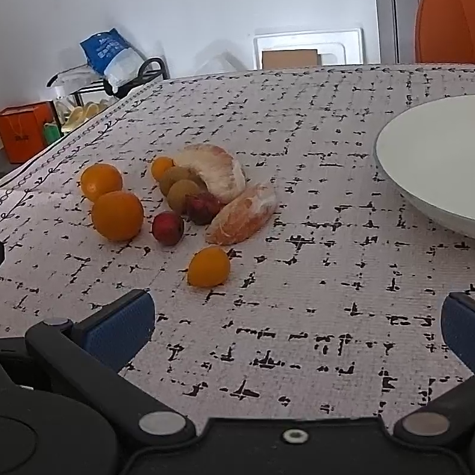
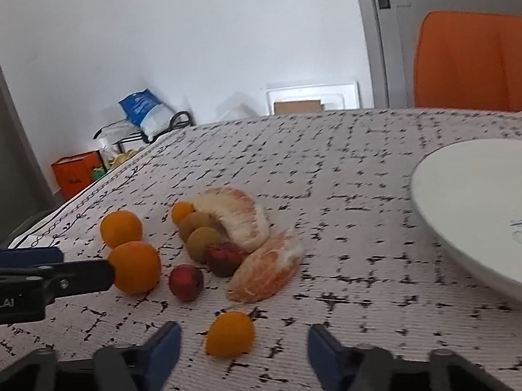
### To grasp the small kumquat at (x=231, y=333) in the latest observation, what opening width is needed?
0.027 m

